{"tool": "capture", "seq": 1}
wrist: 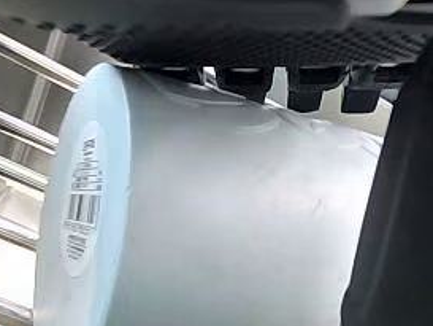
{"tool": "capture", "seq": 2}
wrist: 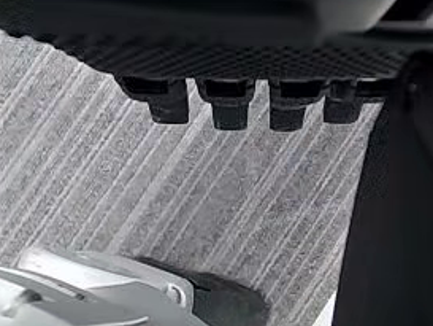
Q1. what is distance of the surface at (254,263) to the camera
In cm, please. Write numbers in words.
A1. sixty-one centimetres

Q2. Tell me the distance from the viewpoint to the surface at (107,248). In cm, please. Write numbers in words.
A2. sixty-one centimetres

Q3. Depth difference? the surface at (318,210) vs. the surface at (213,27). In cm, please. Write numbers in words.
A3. fifty-five centimetres

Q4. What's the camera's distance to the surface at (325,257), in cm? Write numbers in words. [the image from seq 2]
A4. sixty-one centimetres

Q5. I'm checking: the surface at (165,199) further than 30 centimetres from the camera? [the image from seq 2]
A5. yes

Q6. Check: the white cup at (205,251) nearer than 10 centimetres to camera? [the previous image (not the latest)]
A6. yes

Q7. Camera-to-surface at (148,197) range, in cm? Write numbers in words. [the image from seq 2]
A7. sixty-one centimetres

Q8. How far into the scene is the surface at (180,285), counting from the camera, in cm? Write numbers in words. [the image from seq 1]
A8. seven centimetres

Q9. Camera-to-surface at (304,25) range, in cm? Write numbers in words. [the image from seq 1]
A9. six centimetres

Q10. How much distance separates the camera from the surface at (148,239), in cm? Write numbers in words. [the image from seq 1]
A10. seven centimetres

